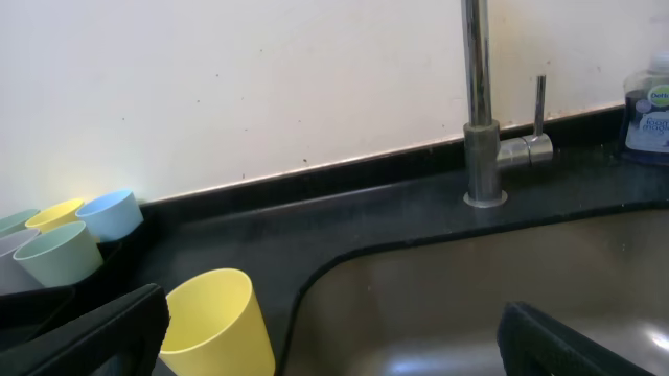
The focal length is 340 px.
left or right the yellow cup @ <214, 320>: left
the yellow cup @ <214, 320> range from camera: 26.9 centimetres
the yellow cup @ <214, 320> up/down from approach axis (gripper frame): down: 14.0 centimetres
